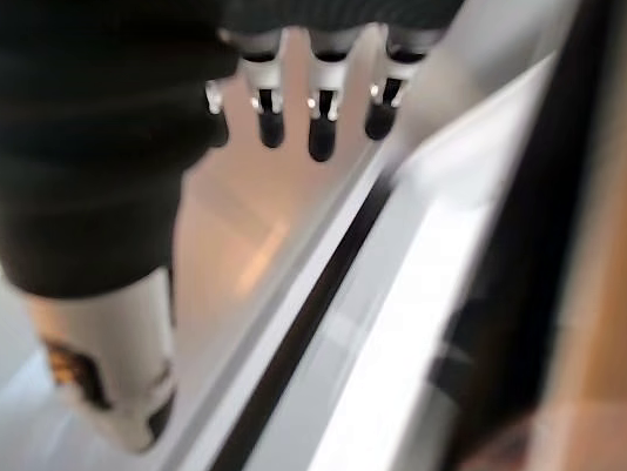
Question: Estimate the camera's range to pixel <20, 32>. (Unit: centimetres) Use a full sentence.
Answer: Pixel <20, 32> sits 4.7 cm from the camera.

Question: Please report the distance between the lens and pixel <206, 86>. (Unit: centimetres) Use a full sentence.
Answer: The distance from the camera to pixel <206, 86> is 6.3 cm.

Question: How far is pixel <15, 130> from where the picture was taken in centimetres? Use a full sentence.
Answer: The distance between the lens and pixel <15, 130> is 5.6 cm.

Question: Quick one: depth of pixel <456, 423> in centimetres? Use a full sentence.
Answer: From where the picture was taken, pixel <456, 423> is about 15.8 cm away.

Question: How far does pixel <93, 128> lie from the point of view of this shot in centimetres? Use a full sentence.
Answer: From where the picture was taken, pixel <93, 128> is about 5.9 cm away.

